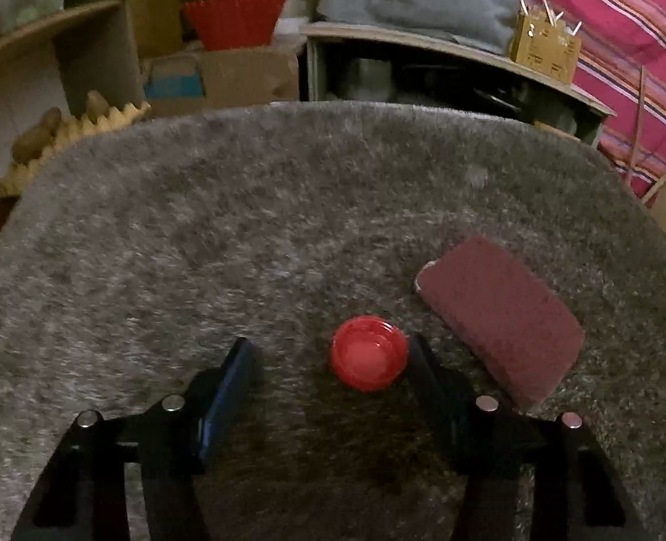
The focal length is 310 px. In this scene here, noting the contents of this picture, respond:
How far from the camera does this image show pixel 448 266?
0.143m

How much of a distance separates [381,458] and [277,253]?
109 millimetres

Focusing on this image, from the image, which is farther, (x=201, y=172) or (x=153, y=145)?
(x=153, y=145)

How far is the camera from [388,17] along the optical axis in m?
0.557

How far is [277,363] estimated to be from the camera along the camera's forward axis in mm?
121

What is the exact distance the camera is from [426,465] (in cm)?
9.6

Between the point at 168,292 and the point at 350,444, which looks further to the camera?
the point at 168,292

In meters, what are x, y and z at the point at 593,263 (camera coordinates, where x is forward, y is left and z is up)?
(0.164, -0.186, 0.004)

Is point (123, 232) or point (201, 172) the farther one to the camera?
point (201, 172)

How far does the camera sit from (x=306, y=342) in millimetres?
128

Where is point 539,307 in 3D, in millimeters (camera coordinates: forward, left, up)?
(125, -100, -18)

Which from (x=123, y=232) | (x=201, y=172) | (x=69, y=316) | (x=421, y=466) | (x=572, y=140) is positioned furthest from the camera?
(x=572, y=140)

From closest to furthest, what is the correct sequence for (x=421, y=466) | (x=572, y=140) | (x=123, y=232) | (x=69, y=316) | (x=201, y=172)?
(x=421, y=466), (x=69, y=316), (x=123, y=232), (x=201, y=172), (x=572, y=140)

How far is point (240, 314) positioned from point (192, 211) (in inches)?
3.28

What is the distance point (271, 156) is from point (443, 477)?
8.64 inches

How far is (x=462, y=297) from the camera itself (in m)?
0.131

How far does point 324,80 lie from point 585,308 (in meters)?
0.696

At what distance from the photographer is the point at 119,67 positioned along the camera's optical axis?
420 mm

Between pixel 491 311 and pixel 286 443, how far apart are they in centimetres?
10.1

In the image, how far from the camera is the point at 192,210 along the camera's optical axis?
0.177m

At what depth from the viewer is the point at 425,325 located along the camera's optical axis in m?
0.135

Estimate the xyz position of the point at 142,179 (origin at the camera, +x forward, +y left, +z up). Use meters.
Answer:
(0.195, 0.143, 0.068)

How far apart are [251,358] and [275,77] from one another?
20.40 inches
